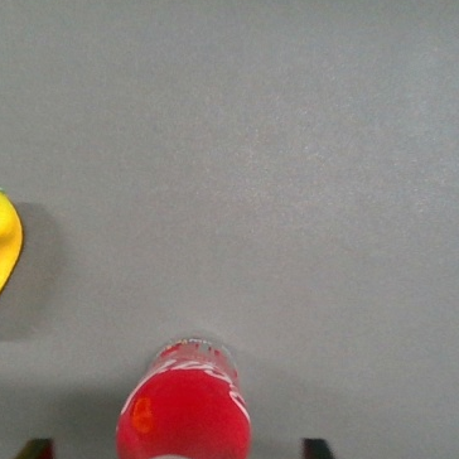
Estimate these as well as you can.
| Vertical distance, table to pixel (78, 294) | 0.000 m |
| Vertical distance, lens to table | 0.289 m |
